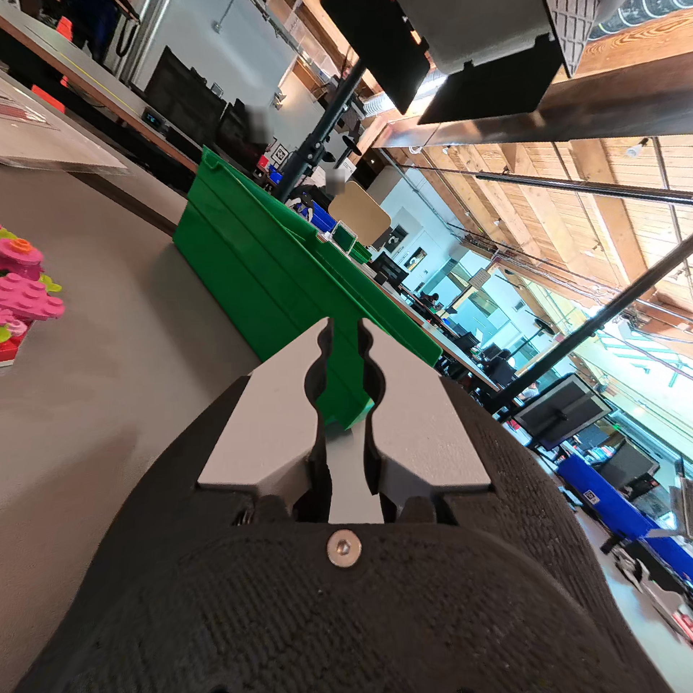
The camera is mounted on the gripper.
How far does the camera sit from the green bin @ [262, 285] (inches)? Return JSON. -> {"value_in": 9.9}
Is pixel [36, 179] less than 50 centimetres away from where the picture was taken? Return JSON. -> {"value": true}
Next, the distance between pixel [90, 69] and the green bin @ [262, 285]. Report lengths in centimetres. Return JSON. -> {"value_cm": 193.1}
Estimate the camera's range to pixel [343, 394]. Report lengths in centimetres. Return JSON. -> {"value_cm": 21.2}
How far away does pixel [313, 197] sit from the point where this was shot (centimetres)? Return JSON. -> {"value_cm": 300.0}
